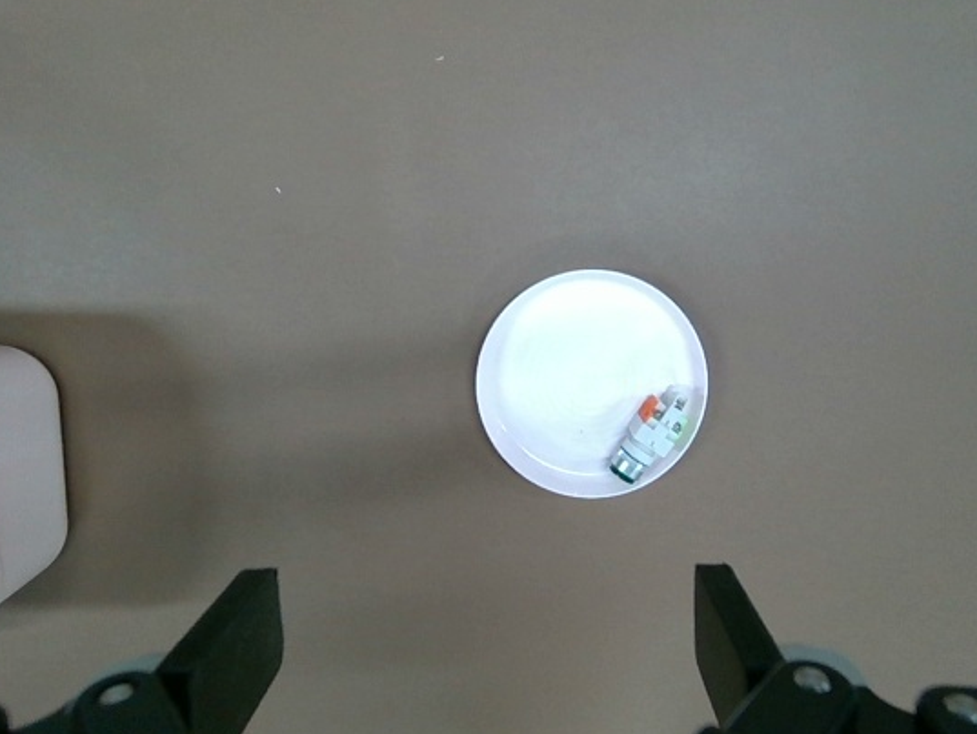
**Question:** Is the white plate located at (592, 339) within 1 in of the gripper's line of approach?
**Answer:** no

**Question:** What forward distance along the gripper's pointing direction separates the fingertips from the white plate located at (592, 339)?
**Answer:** I'd say 41.0 cm.

